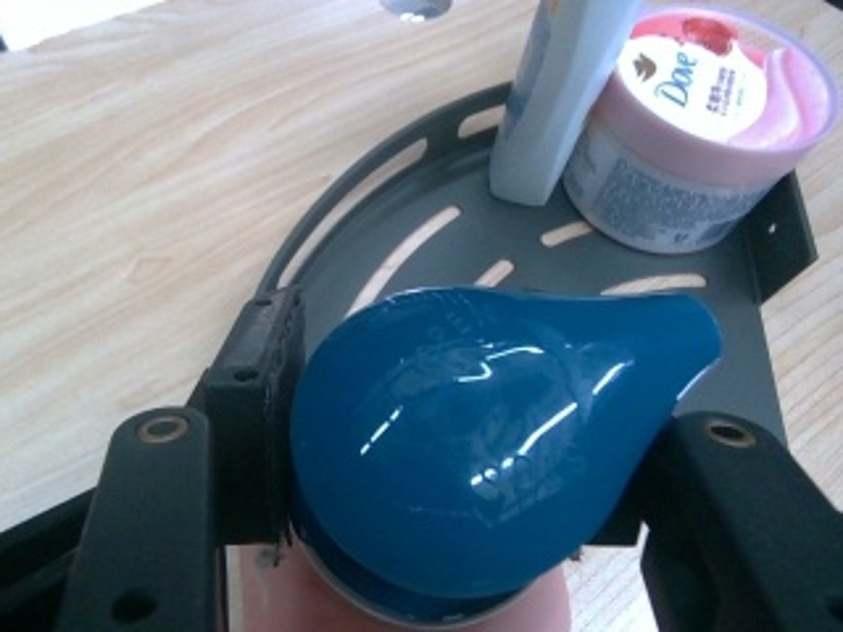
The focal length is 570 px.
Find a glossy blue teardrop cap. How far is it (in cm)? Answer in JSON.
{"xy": [486, 427], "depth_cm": 7.1}
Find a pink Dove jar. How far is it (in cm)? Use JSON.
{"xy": [709, 119], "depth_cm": 22.8}
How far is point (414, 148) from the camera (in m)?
0.297
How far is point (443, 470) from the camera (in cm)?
6.9
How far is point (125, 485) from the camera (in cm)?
6.3
